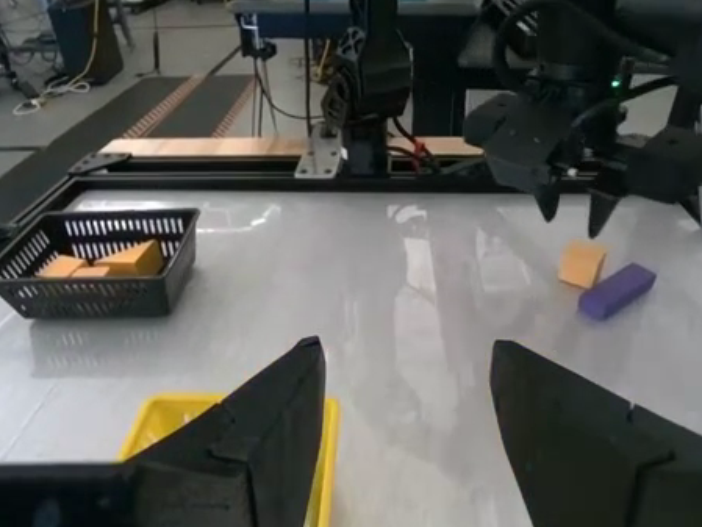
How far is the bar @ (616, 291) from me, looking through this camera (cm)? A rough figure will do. 45 cm
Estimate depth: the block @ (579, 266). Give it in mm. 473 mm
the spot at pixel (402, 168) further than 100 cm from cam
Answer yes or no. No
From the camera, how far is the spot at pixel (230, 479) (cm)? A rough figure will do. 5 cm
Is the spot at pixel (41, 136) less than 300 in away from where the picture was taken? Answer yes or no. Yes
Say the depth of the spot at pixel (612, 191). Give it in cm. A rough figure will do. 35 cm
